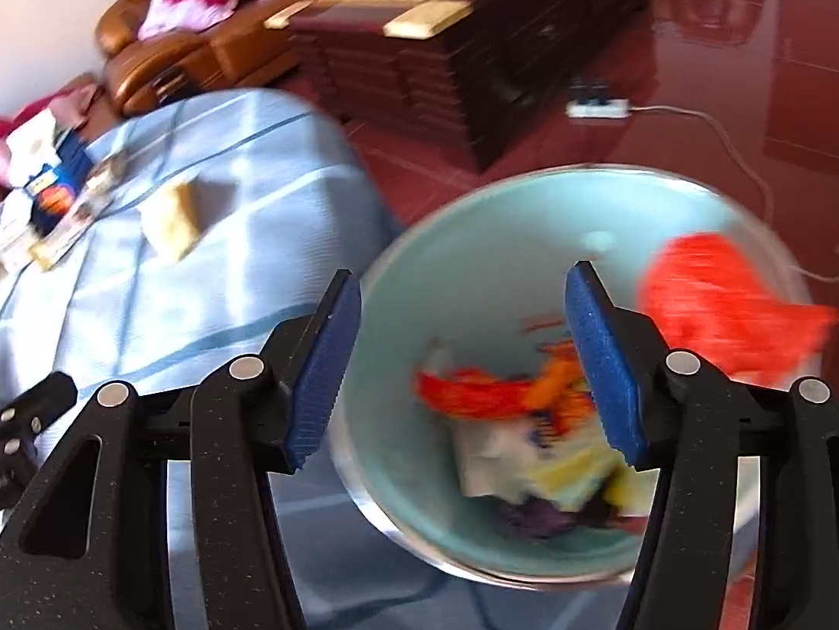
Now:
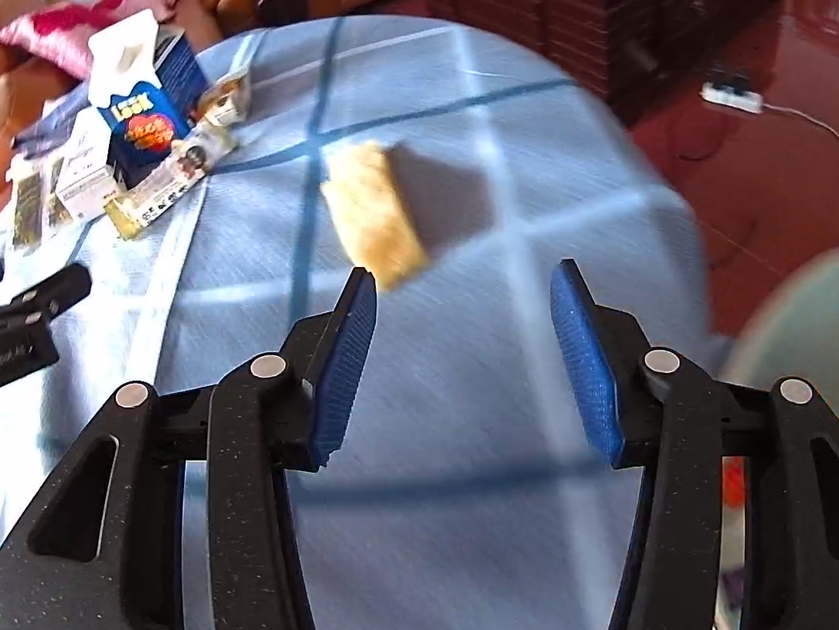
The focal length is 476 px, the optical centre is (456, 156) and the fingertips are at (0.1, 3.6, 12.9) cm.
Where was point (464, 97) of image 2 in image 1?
[242, 138]
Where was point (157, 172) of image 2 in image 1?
[60, 224]
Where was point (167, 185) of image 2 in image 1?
[67, 231]
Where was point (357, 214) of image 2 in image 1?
[159, 222]
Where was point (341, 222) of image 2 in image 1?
[150, 229]
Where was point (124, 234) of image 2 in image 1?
[44, 269]
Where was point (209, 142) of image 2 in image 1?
[94, 199]
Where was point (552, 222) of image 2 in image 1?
[265, 201]
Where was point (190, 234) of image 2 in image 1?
[83, 258]
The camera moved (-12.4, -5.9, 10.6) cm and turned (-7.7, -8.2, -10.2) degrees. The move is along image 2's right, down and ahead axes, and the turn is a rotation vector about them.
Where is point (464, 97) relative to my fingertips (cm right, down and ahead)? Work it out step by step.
Same point in image 1: (242, 138)
Lens distortion: too large to triangulate
Estimated depth ≈ 28.8 cm
Right of the camera = (x − centre x) × depth ÷ focal length = (464 − 456) × 28.8 ÷ 476 = 0.5 cm
Down from the camera = (y − centre y) × depth ÷ focal length = (97 − 156) × 28.8 ÷ 476 = -3.6 cm
Offset = (right, down, depth) − fingertips = (0.5, -3.6, 28.8) − (0.1, 3.6, 12.9) = (0.4, -7.2, 15.9) cm
Is that point where the fingertips would close? no
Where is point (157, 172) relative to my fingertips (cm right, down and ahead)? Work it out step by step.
Same point in image 1: (60, 224)
Lens distortion: noticeable, but triangulation still works here
Without the rotation = (60, 224) rotated by (7.7, 8.2, 10.2) degrees = (164, 98)
Disparity in y = 98 − 172 = -74 px
Pixels from centre = 98 − 156 = -58 px
Depth = (focal length × move down − pixels from centre × move ahead) ÷ disparity = (476 × (-5.9) − (-58) × 10.6) ÷ (-74) = (-2808.4 − (-614.8)) ÷ (-74) = -2193.6 ÷ (-74) = 29.6 cm
Right of the camera ≈ -21.7 cm
Down from the camera ≈ 1.1 cm
Offset = (right, down, depth) − fingertips = (-21.7, 1.1, 29.6) − (0.1, 3.6, 12.9) = (-21.8, -2.5, 16.7) cm
Is that point where the fingertips would close? no
